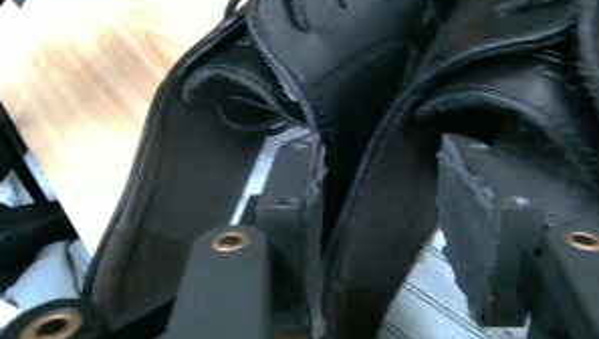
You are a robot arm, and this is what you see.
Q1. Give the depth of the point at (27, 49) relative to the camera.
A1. Approximately 15.8 in

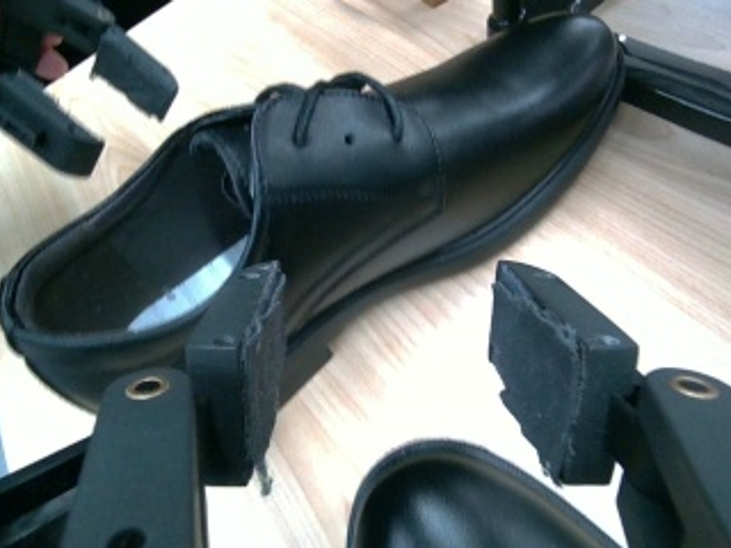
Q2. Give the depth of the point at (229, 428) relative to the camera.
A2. Approximately 2.8 in

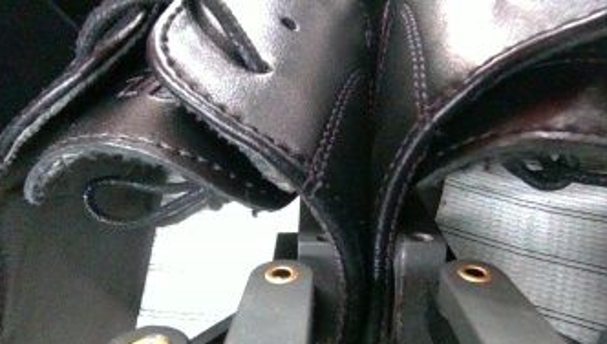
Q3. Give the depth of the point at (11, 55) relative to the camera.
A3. Approximately 40.7 in

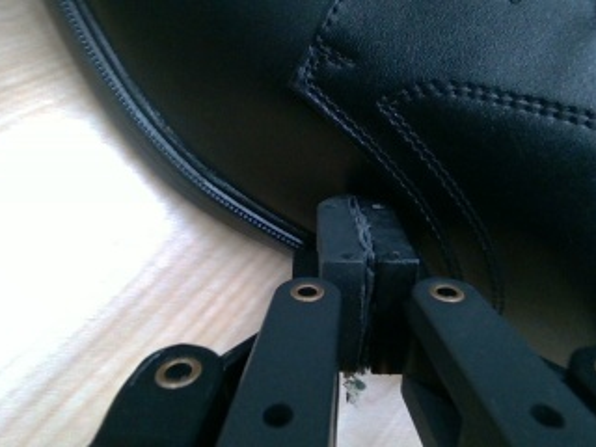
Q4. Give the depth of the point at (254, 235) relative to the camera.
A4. Approximately 5.0 in

